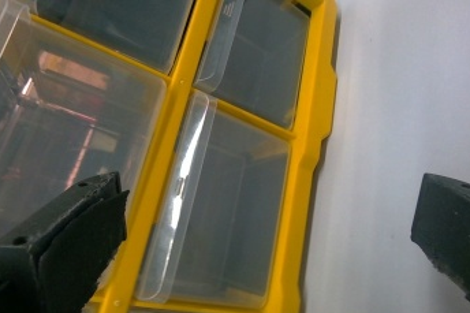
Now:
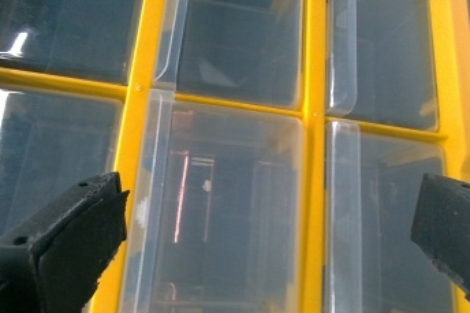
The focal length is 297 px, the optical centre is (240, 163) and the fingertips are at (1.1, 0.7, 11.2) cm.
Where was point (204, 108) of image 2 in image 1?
[65, 41]
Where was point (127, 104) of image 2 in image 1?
out of view
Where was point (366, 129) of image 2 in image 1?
[228, 110]
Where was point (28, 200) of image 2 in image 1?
out of view
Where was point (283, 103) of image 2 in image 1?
[156, 65]
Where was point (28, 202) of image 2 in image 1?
out of view
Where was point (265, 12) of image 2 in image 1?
out of view
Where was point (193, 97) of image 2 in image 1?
[56, 26]
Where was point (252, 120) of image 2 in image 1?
[117, 69]
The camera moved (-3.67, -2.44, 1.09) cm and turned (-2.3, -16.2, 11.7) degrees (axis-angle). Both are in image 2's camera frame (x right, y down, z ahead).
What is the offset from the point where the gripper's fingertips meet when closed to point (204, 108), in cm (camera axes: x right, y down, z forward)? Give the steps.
Match in image 1: (65, 41)
Lens distortion: small
Corrected for the turn = (65, 41) rotated by (2.3, 16.2, -11.7) degrees = (143, 69)
Disparity in x = 143 − 204 = -61 px
Pixels from centre = 143 − 240 = -97 px
Depth = (focal length × move right − pixels from centre × move ahead) ÷ disparity = (297 × (-3.67) − (-97) × 1.09) ÷ (-61) = (-1089.99 − (-105.73)) ÷ (-61) = -984.26 ÷ (-61) = 16.1 cm
Right of the camera = (x − centre x) × depth ÷ focal length = (204 − 240) × 16.1 ÷ 297 = -2.0 cm
Down from the camera = (y − centre y) × depth ÷ focal length = (108 − 163) × 16.1 ÷ 297 = -3.0 cm
Offset = (right, down, depth) − fingertips = (-2.0, -3.0, 16.1) − (1.1, 0.7, 11.2) = (-3.1, -3.7, 4.9) cm
Is that point where the fingertips would close? no
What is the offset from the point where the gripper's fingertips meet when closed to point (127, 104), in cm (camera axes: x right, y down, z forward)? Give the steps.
Match in image 1: out of view, so can't triangulate
Depth by eye ≈ 14.9 cm
Right of the camera = (x − centre x) × depth ÷ focal length = (127 − 240) × 14.9 ÷ 297 = -5.7 cm
Down from the camera = (y − centre y) × depth ÷ focal length = (104 − 163) × 14.9 ÷ 297 = -3.0 cm
Offset = (right, down, depth) − fingertips = (-5.7, -3.0, 14.9) − (1.1, 0.7, 11.2) = (-6.8, -3.7, 3.7) cm
Is that point where the fingertips would close? no
